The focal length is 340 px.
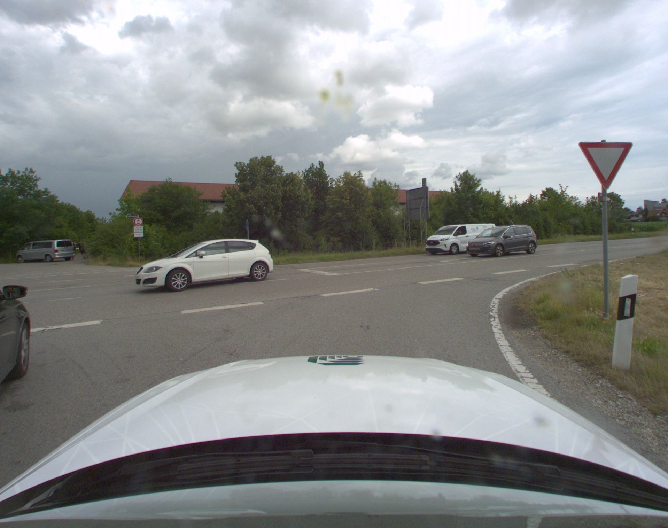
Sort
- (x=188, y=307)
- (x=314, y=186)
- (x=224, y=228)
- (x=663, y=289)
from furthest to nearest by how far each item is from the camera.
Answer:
(x=314, y=186) → (x=224, y=228) → (x=663, y=289) → (x=188, y=307)

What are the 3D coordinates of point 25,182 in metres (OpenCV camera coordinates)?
(-30.56, -7.96, 32.49)

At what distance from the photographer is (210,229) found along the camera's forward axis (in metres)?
28.4

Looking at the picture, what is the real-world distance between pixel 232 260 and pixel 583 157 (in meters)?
9.16

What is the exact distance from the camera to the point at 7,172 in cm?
3131

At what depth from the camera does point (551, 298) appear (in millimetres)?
5917

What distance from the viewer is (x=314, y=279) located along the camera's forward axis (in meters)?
11.2

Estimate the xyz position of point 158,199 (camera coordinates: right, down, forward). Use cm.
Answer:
(-1549, -558, 2914)

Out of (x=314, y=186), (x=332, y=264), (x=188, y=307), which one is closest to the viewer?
(x=188, y=307)

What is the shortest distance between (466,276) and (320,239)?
2147cm

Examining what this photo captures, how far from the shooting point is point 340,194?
3173cm

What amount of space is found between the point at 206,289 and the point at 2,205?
35.0m

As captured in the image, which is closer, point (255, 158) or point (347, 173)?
point (255, 158)

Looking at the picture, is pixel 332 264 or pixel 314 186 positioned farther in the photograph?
pixel 314 186

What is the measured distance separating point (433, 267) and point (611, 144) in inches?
327

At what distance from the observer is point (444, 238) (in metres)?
22.0

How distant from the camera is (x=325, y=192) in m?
37.0

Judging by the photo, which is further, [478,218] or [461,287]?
[478,218]

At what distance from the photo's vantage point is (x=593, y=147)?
5.16 metres

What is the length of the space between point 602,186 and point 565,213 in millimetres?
48500

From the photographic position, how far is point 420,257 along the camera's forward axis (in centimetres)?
1994

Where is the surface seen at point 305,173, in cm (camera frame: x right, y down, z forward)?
(-328, -1013, 3750)

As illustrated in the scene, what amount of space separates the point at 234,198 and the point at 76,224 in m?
42.0
